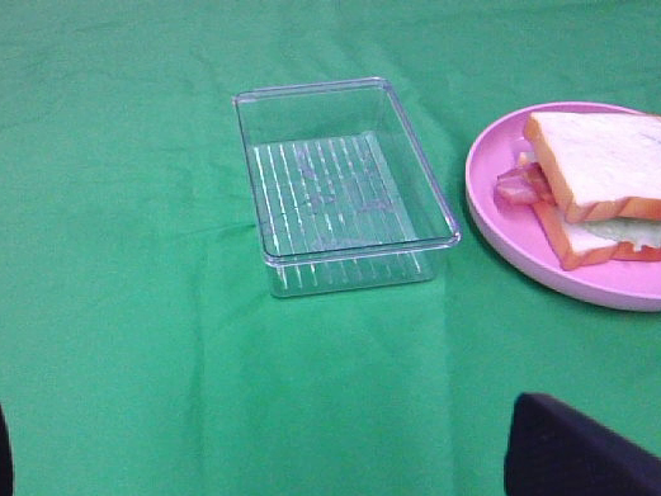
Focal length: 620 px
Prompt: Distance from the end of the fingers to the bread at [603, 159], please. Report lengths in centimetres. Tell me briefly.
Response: From the end effector fingertips to the bread at [603, 159] it is 43.2 centimetres.

